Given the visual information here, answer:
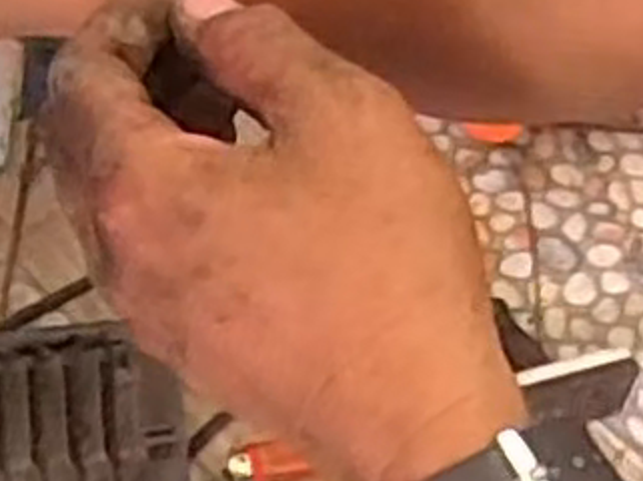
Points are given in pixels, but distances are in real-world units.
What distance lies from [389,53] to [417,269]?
0.118 metres

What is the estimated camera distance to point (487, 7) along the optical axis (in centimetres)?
36.3

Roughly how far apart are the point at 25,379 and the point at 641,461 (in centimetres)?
33.4

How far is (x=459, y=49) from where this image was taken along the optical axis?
0.375 metres

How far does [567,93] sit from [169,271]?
146 millimetres

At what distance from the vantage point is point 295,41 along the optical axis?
1.002 ft

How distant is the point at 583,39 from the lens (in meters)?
0.362

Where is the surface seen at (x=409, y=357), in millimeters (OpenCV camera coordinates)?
(18, 24, 274)

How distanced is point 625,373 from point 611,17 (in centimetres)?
38.3

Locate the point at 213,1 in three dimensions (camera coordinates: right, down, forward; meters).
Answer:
(-0.027, -0.060, 0.331)

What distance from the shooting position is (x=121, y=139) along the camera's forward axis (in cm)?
29.5

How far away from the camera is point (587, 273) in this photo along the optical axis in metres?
0.787

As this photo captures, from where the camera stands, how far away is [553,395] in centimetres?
69.4

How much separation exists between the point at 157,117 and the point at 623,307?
0.525 metres

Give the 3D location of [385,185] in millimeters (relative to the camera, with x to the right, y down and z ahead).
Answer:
(14, -12, 286)

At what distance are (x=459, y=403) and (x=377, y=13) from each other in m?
0.141

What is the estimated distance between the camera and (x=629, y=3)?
35.4 centimetres

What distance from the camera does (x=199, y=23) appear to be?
32.2 cm
